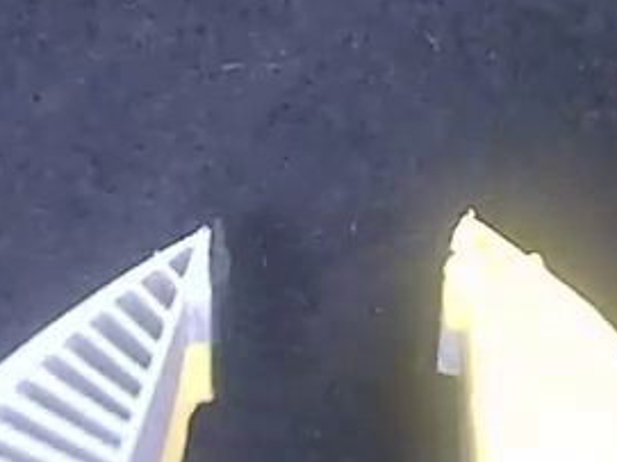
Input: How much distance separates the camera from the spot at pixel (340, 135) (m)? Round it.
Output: Around 0.13 m.
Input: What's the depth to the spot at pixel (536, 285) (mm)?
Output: 115 mm or so.
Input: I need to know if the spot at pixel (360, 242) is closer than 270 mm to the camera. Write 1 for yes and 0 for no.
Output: 1
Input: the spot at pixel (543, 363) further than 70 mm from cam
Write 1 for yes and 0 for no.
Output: 1
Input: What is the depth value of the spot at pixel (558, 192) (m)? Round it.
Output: That's 0.14 m.
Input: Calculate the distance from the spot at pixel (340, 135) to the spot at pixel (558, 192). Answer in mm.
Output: Around 31 mm.
